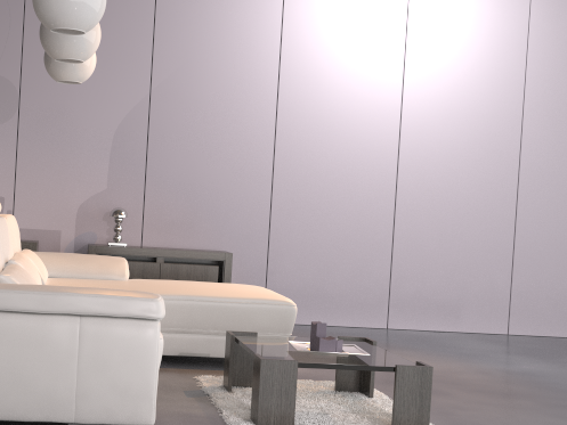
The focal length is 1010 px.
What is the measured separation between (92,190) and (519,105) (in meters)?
3.48

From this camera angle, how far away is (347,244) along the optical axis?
812 centimetres

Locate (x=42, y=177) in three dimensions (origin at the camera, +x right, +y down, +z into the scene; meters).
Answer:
(-1.84, -0.27, 7.62)

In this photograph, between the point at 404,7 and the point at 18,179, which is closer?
the point at 18,179

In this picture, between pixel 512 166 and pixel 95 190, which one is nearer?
pixel 95 190

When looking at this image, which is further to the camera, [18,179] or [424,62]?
[424,62]

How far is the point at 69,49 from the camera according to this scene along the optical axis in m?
4.86

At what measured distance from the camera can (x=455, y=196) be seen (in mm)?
8294

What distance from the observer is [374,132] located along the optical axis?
816cm

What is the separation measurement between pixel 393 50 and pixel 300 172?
1216 millimetres

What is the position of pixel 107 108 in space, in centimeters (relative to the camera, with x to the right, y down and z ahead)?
(-135, -80, 772)

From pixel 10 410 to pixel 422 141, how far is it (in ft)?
17.5

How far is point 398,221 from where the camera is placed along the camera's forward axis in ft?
26.9

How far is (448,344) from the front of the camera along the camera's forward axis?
7421 millimetres

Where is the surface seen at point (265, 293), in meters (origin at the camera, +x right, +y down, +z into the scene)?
(-0.10, 0.46, 5.72)

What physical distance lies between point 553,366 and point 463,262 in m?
1.80

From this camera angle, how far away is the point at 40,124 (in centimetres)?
761

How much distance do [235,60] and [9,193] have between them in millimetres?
2032

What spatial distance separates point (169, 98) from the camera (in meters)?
7.82

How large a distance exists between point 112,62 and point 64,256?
7.28 ft

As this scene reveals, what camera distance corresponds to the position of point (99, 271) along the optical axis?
234 inches
